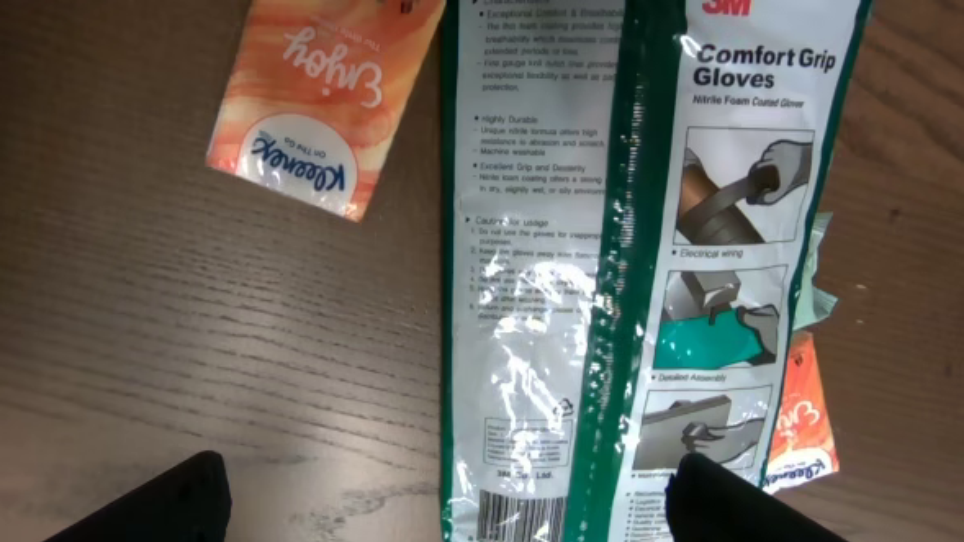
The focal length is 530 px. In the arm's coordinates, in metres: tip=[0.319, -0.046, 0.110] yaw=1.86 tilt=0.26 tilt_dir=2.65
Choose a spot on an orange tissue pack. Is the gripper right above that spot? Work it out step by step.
Orange tissue pack: at (333, 51)
Spot straight below the gripper: (385, 297)
Error right in the picture ~ -0.016 m
Error up in the picture ~ 0.085 m
Picture right, in the arm's axes = (cos(yaw), sin(yaw)) = (cos(1.86), sin(1.86)) = (-0.285, 0.958)
Picture up, in the arm's axes = (-sin(yaw), cos(yaw)) = (-0.958, -0.285)
Move = error right * picture right + error up * picture up = -0.016 * (-0.285, 0.958) + 0.085 * (-0.958, -0.285) = (-0.077, -0.040) m
Target = tip + move = (0.319, -0.046) + (-0.077, -0.040) = (0.242, -0.086) m
Distance to move = sqrt((-0.077)**2 + (-0.040)**2) = 0.087 m
Lined up (within 0.02 m)? 0.087 >= 0.02, so no
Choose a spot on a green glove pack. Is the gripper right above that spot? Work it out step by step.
Green glove pack: at (642, 112)
Spot straight below the gripper: (385, 297)
Error right in the picture ~ 0.080 m
Error up in the picture ~ 0.070 m
Picture right, in the arm's axes = (cos(yaw), sin(yaw)) = (cos(1.86), sin(1.86)) = (-0.285, 0.958)
Picture up, in the arm's axes = (-sin(yaw), cos(yaw)) = (-0.958, -0.285)
Move = error right * picture right + error up * picture up = 0.080 * (-0.285, 0.958) + 0.070 * (-0.958, -0.285) = (-0.090, 0.057) m
Target = tip + move = (0.319, -0.046) + (-0.090, 0.057) = (0.229, 0.011) m
Distance to move = sqrt((-0.090)**2 + 0.057**2) = 0.107 m
Lined up (within 0.02 m)? 0.107 >= 0.02, so no
